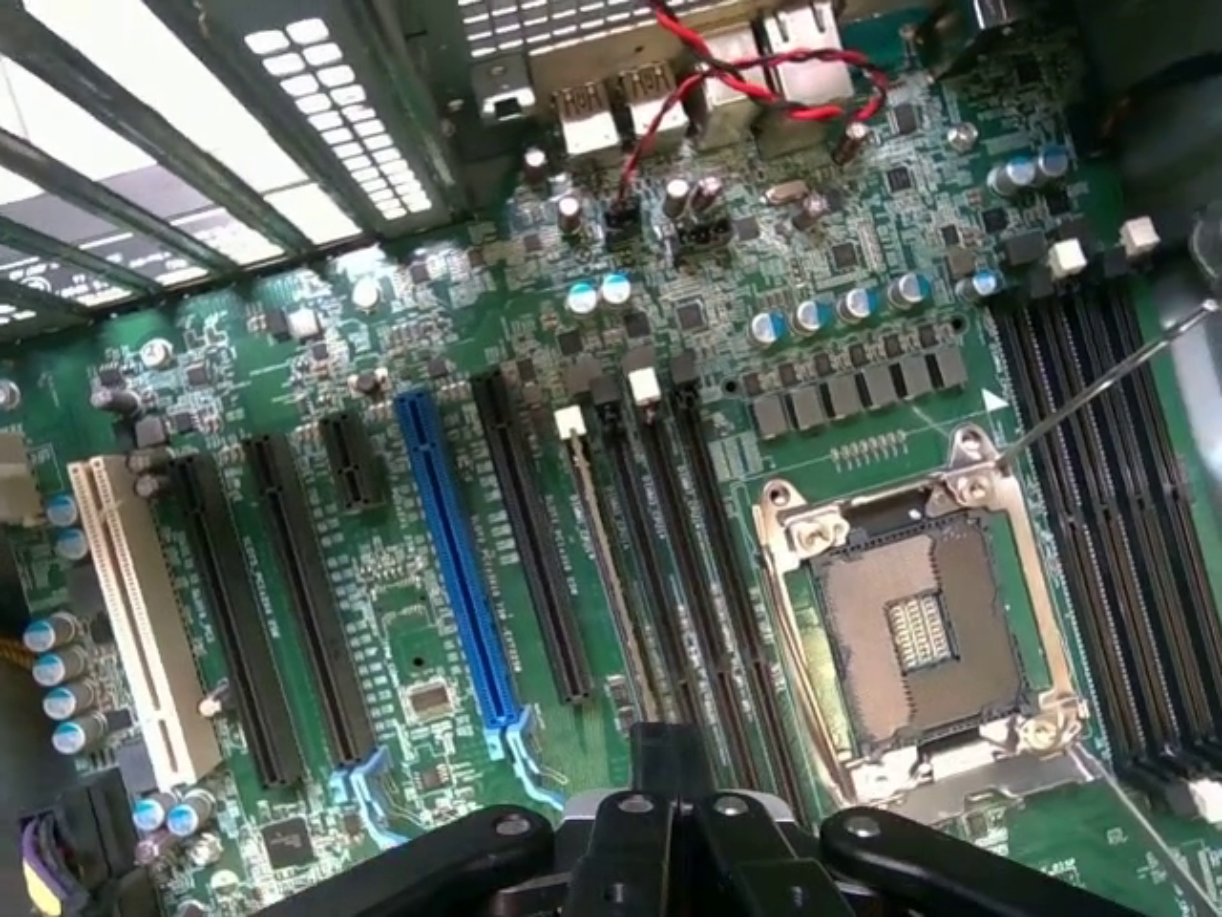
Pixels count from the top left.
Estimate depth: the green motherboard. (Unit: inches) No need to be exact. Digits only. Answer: 8
